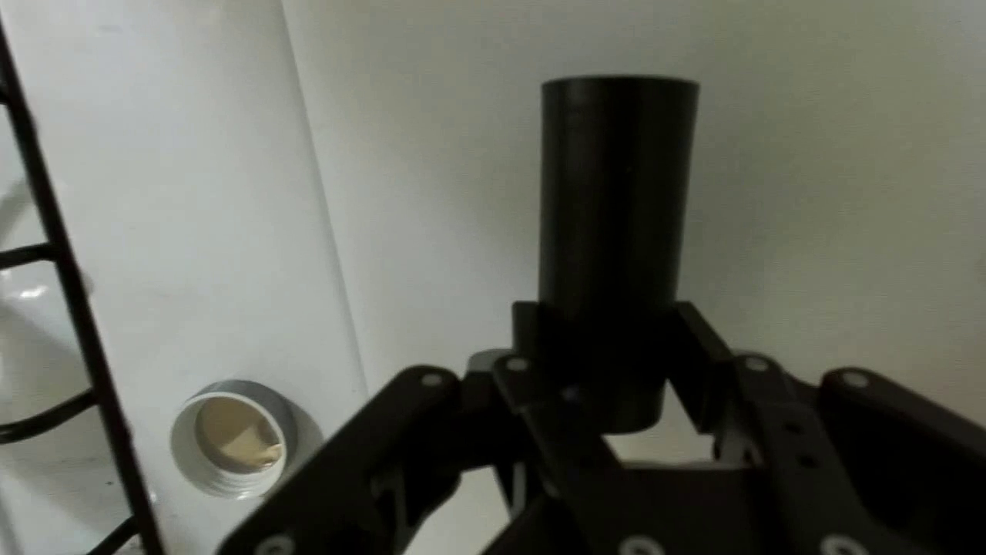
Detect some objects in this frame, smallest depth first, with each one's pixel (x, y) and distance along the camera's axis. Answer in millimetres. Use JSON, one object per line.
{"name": "black wire rack", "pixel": [57, 250], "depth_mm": 213}
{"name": "white bottle cap", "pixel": [233, 438], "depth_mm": 226}

